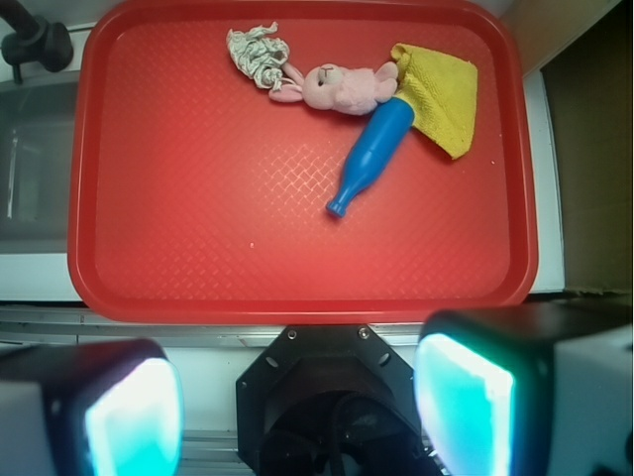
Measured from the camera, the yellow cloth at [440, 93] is 268 millimetres away.
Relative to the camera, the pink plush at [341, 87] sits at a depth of 257 millimetres.
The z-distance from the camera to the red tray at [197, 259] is 275 millimetres.
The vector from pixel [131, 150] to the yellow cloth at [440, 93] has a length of 268 millimetres.
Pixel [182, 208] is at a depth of 276 millimetres.
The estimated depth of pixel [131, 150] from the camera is 277 millimetres.
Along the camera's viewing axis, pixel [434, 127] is 270 millimetres out.
